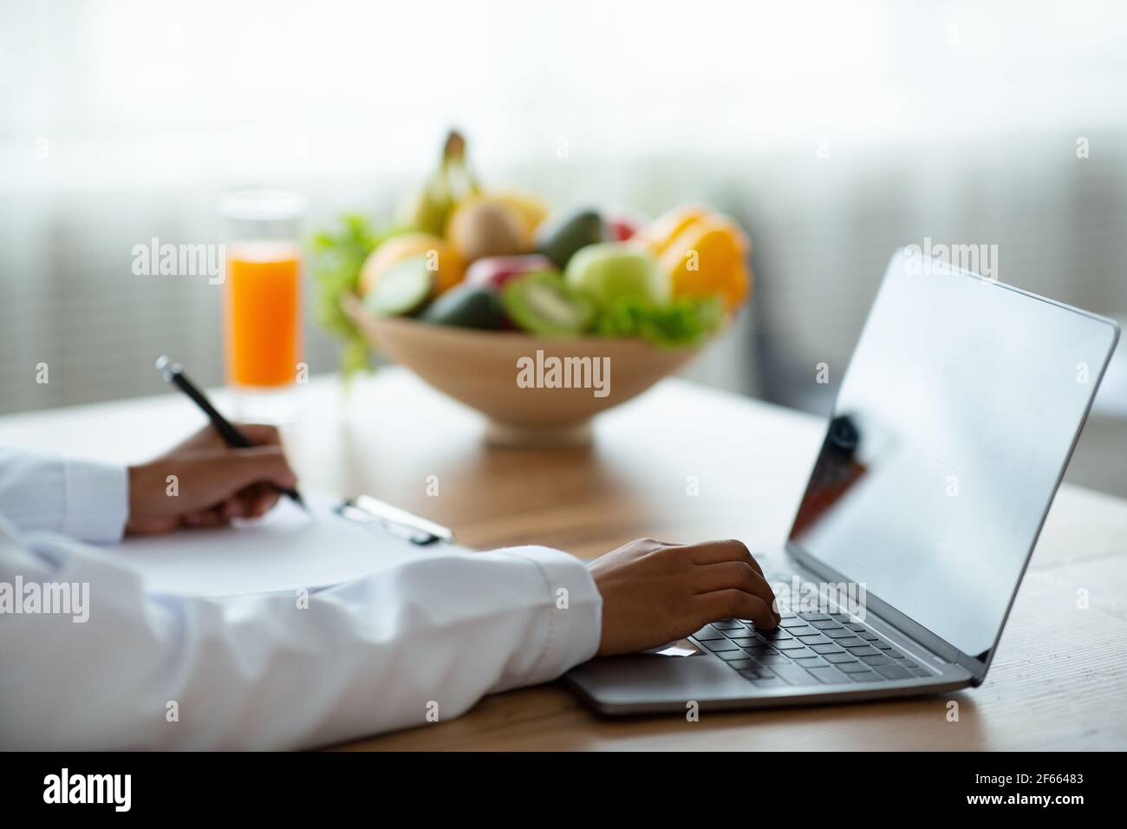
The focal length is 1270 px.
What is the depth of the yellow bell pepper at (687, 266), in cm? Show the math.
Edge pixels: (635, 241), (747, 242)
Real size ≈ 12.5 cm
Size in pixels = √((747 - 635)² + (242 - 241)²) = 112 px
Depth = focal length · real size / size in pixels = 1270 · 12.5 / 112 = 141.7 cm
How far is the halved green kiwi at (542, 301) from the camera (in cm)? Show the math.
Edge pixels: (503, 304), (591, 305)
Real size ≈ 9.2 cm
Size in pixels = √((591 - 503)² + (305 - 304)²) = 88 px
Depth = focal length · real size / size in pixels = 1270 · 9.2 / 88 = 132.8 cm
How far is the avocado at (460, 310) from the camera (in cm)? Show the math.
Edge pixels: (421, 315), (511, 323)
Real size ≈ 9.6 cm
Size in pixels = √((511 - 421)² + (323 - 315)²) = 90 px
Depth = focal length · real size / size in pixels = 1270 · 9.6 / 90 = 135.5 cm
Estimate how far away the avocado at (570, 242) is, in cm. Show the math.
Edge pixels: (539, 254), (600, 212)
Real size ≈ 8.3 cm
Size in pixels = √((600 - 539)² + (254 - 212)²) = 74 px
Depth = focal length · real size / size in pixels = 1270 · 8.3 / 74 = 142.4 cm
